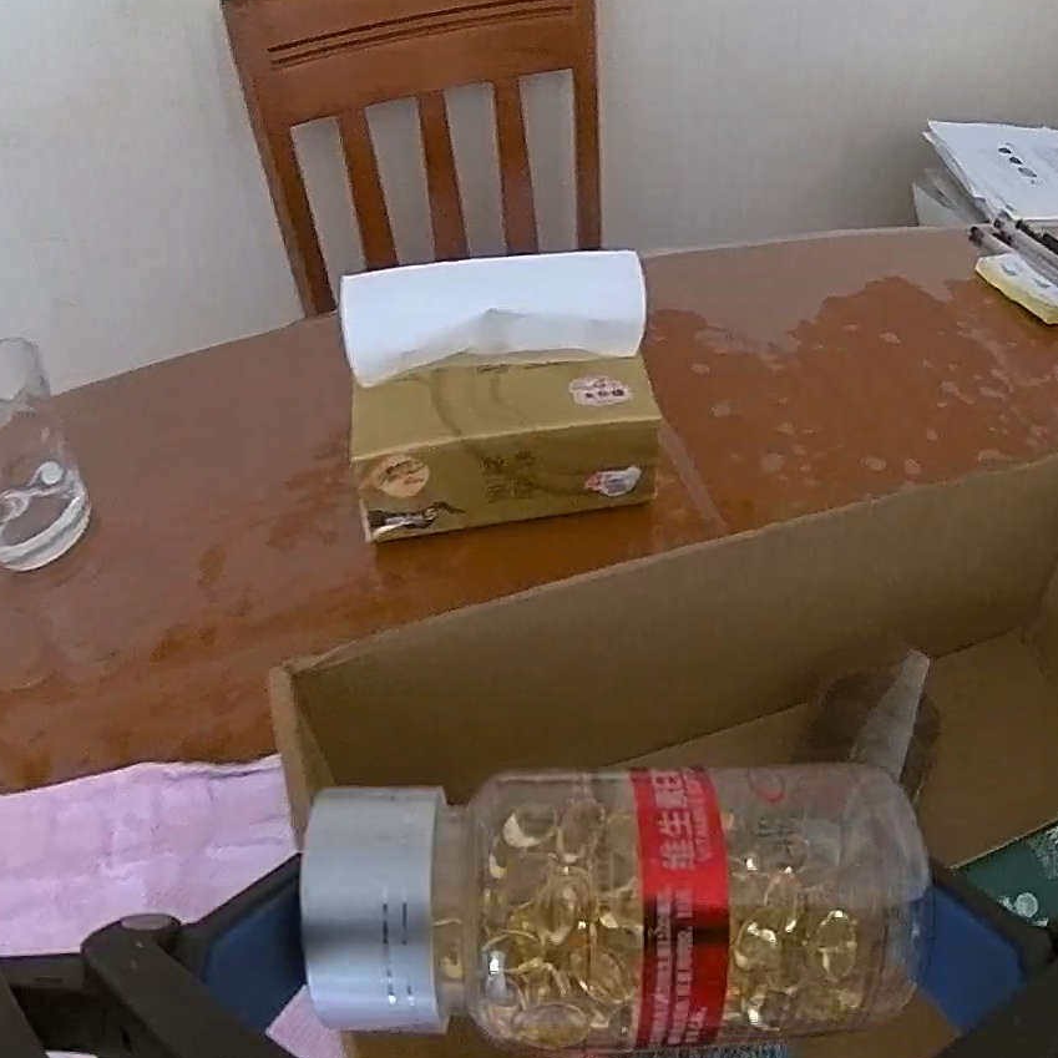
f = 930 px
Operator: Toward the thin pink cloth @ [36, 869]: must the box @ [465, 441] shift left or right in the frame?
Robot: left
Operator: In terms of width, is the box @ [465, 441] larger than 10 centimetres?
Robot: no
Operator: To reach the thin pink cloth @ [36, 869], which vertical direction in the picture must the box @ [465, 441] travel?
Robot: down
